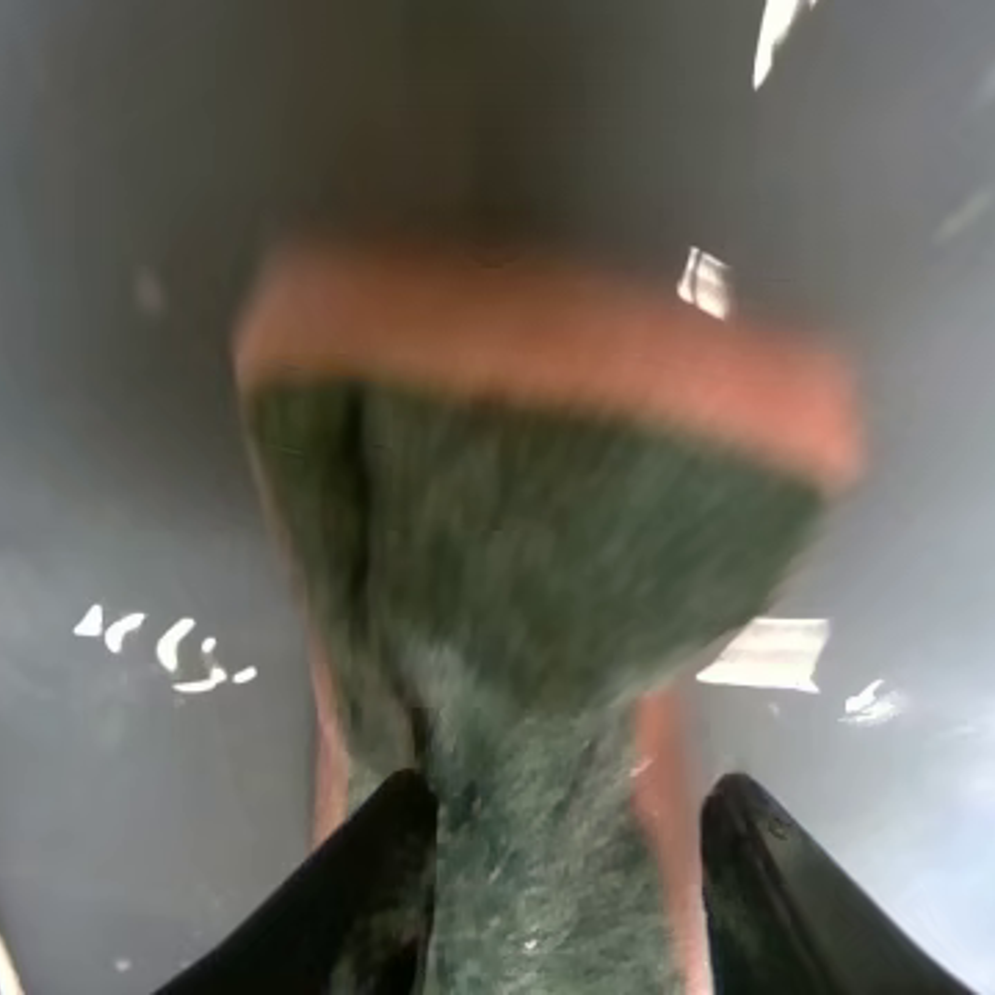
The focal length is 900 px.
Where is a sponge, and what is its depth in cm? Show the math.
Pixel: (512, 526)
Opposite edges: (437, 845), (581, 269)
Span in pixels = sqrt((581 - 437)**2 + (845 - 269)**2) = 594 px
Physical span ~ 6.0 cm
Distance from the camera = focal length * physical span / span in pixels = 900 * 6.0 / 594 = 9.1 cm
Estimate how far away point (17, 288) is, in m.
0.093
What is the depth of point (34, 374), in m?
0.098
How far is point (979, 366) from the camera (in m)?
0.094
